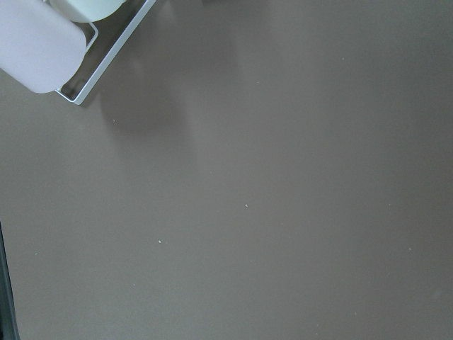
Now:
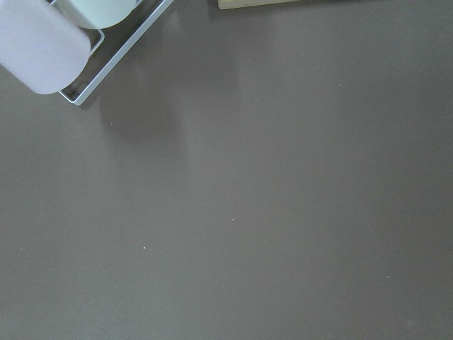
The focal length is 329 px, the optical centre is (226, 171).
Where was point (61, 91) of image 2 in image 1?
[60, 90]
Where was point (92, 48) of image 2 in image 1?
[87, 44]
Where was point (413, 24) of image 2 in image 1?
out of view
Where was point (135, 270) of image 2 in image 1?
[152, 265]
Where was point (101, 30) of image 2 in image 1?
[95, 24]
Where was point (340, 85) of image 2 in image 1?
[343, 58]
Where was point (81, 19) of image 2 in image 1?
[73, 13]
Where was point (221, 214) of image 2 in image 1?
[234, 201]
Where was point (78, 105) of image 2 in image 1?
[79, 105]
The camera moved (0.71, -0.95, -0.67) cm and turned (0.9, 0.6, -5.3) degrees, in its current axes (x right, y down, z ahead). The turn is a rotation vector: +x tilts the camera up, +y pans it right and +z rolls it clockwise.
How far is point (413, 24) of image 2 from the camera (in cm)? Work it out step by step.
Match in image 1: out of view, so can't triangulate
Depth by eye ≈ 38.3 cm
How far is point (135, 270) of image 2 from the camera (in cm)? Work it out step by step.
Match in image 1: (152, 265)
Lens distortion: small
Corrected for the turn = (152, 265) rotated by (-0.9, -0.6, 5.3) degrees = (139, 263)
Parallax in y = 263 - 270 = -7 px, too small to triangulate
Depth by eye ≈ 39.3 cm
